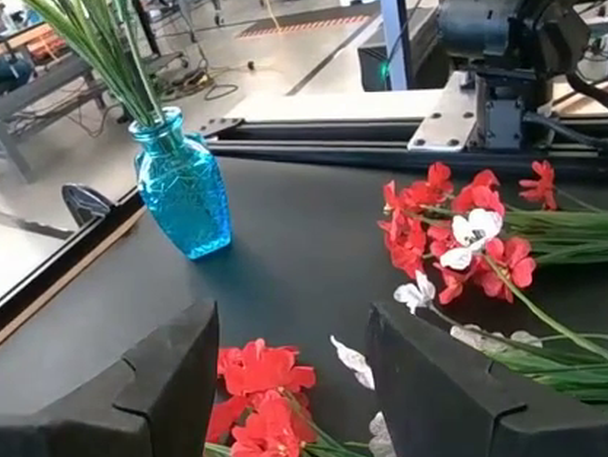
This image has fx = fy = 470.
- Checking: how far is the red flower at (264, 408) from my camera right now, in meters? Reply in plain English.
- The red flower at (264, 408) is at a depth of 0.23 meters.
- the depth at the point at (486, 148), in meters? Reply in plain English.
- The depth of the point at (486, 148) is 0.42 meters.
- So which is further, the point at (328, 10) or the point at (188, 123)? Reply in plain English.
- Of the point at (328, 10) and the point at (188, 123), the camera is farther from the point at (328, 10).
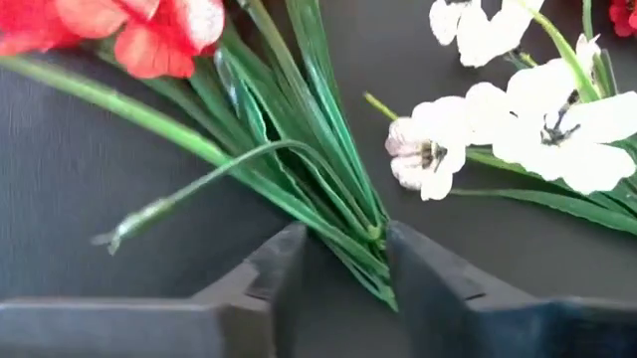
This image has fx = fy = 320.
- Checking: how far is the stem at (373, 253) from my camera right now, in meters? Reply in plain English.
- The stem at (373, 253) is at a depth of 0.10 meters.
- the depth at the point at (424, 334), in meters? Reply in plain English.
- The depth of the point at (424, 334) is 0.08 meters.
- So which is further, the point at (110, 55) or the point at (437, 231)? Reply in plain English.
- Of the point at (110, 55) and the point at (437, 231), the camera is farther from the point at (437, 231).
